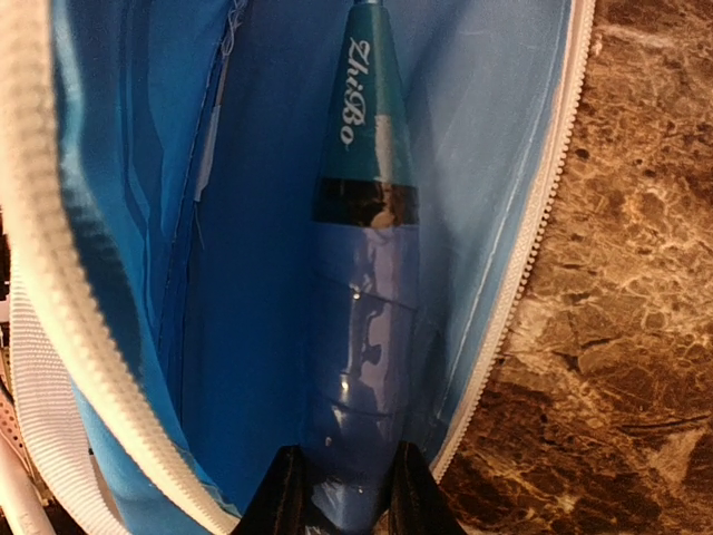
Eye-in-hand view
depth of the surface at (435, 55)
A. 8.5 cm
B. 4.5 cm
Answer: A
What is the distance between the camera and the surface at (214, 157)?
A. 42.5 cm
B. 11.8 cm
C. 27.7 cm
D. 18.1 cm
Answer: B
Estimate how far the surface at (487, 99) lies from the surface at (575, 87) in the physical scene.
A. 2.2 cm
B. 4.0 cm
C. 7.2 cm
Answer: A
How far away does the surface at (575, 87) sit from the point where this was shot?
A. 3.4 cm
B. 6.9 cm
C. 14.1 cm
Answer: B
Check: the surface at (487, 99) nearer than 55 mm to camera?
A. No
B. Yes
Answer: A
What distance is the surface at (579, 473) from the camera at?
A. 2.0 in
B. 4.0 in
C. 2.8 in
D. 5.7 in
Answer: C
